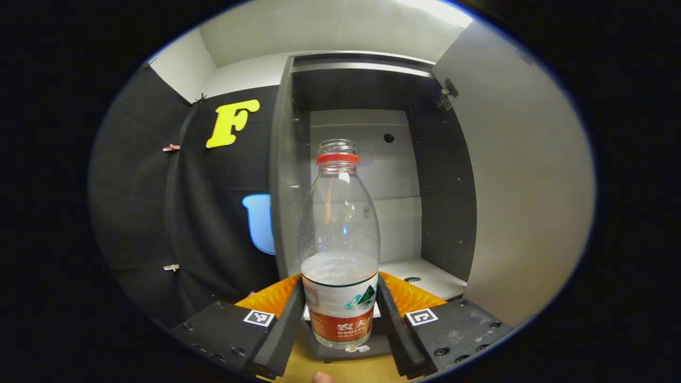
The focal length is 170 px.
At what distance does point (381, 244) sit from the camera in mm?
510

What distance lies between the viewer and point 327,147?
4.39 inches

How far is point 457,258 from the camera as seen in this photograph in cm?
30.7

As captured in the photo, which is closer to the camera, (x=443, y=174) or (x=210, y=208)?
(x=443, y=174)

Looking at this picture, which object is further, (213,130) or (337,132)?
(213,130)

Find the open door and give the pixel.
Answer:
(526, 185)

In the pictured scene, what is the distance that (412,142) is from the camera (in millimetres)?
553

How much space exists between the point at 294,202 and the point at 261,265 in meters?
0.531

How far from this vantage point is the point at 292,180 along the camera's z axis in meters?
0.305

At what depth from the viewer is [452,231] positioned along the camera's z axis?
344mm

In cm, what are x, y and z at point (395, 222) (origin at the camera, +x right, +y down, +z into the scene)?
(17.9, 10.4, 51.5)

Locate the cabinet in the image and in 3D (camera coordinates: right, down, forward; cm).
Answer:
(372, 175), at (10.9, -6.6, 53.5)

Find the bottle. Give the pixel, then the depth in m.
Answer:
[339, 250], 0.097 m

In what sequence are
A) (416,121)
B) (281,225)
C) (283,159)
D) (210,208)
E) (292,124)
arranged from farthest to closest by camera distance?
(210,208) > (416,121) > (292,124) > (283,159) > (281,225)

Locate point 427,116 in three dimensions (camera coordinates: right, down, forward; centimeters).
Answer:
(26.4, -26.2, 40.8)

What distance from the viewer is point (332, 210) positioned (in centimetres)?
10.2

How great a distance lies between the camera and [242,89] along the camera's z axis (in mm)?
754

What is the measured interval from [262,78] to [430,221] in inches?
50.00

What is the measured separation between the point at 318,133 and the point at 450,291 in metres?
0.646

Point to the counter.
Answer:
[340,369]
